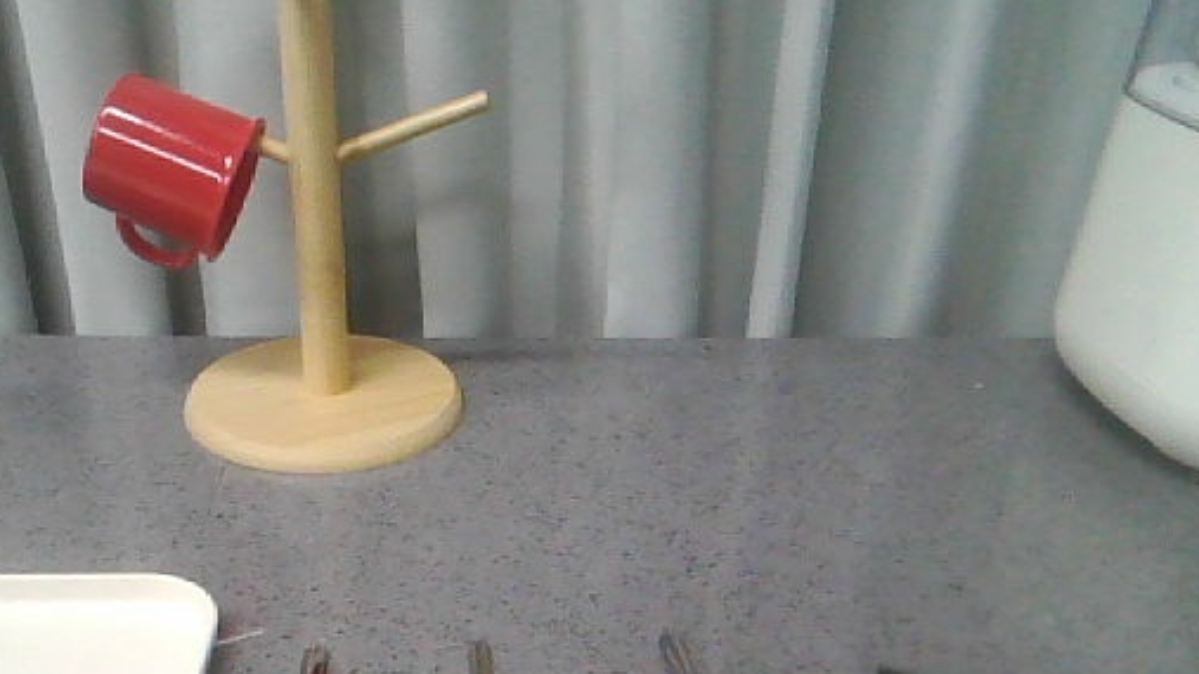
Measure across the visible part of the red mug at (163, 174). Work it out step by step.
True span ≈ 7.5 cm
Edge pixels: (88, 147), (243, 204)
Apparent span = √((243 - 88)² + (204 - 147)²) = 165 px
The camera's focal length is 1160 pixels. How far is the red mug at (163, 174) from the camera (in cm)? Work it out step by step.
Depth = focal length · true span / apparent span = 1160 · 7.5 / 165 = 52.7 cm
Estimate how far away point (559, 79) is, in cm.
67.2
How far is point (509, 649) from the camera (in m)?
0.462
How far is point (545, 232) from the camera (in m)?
0.717
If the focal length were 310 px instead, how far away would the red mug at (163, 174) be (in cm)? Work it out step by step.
Depth = focal length · true span / apparent span = 310 · 7.5 / 165 = 14.1 cm
